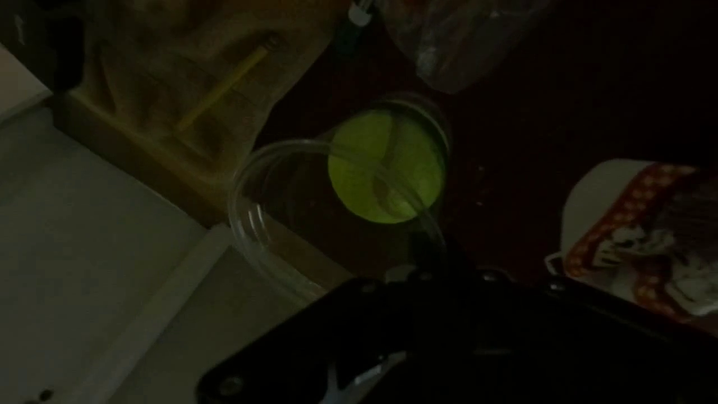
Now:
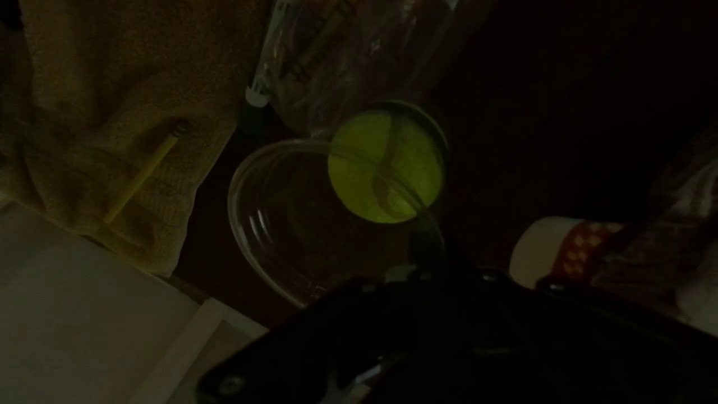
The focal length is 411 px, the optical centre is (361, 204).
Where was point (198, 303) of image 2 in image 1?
[206, 228]
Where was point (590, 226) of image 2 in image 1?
[662, 168]
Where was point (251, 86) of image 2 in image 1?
[358, 3]
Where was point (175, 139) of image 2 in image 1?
[264, 52]
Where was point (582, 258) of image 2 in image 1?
[648, 196]
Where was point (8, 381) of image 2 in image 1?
[23, 283]
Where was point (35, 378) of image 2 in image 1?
[49, 283]
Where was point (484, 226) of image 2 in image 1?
[550, 163]
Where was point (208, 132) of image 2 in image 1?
[299, 48]
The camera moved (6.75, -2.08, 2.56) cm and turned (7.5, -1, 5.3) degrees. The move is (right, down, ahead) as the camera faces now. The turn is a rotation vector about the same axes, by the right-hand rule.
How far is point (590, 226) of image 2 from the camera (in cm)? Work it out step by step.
Match in image 1: (662, 168)
Lens distortion: small
Without the rotation = (662, 168) rotated by (-7.5, 1, -5.3) degrees = (669, 194)
Parallax in x = 669 - 590 = 79 px
Pixels from centre = 669 - 361 = 308 px
Depth = (focal length * move right - pixels from centre * move ahead) / parallax = (411 * 6.75 - 308 * 2.56) / 79 = (2774.25 - 788.48) / 79 = 1985.77 / 79 = 25.1 cm
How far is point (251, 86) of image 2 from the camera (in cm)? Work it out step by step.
Match in image 1: (358, 3)
Lens distortion: small
Without the rotation = (358, 3) rotated by (-7.5, 1, -5.3) degrees = (350, 67)
Parallax in x = 350 - 251 = 99 px
Pixels from centre = 350 - 361 = -11 px
Depth = (focal length * move right - pixels from centre * move ahead) / parallax = (411 * 6.75 - (-11) * 2.56) / 99 = (2774.25 - (-28.16)) / 99 = 2802.41 / 99 = 28.3 cm
